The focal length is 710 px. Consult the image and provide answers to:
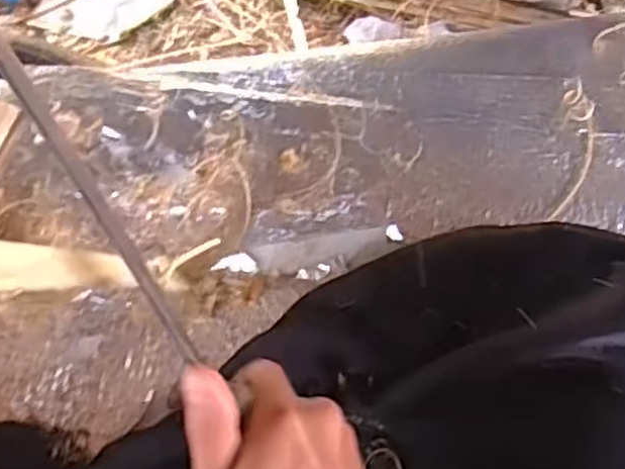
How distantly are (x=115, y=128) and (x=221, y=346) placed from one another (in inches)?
8.00

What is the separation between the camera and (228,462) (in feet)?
1.216

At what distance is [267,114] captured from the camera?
2.027 ft

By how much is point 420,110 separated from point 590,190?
161 millimetres

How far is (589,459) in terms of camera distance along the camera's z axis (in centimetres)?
41.6

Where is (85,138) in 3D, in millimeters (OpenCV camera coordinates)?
(-184, -83, 623)

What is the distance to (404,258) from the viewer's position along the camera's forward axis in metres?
0.541

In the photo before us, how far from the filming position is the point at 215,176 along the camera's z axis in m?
0.604

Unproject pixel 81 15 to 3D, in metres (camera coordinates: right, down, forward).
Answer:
(-0.442, -0.433, 1.432)

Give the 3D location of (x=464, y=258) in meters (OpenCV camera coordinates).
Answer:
(0.114, 0.016, 0.520)

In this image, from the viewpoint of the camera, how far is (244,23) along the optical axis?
1365 millimetres

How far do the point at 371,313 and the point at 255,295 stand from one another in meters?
0.098

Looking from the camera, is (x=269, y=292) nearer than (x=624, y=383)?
No

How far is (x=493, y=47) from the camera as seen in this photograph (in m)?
0.639

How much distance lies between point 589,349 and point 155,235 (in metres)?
0.352

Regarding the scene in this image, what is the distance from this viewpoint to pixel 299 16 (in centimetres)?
134.0

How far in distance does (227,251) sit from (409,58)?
0.793ft

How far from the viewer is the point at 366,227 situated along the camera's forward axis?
1.910 ft

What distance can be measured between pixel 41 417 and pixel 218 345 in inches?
5.20
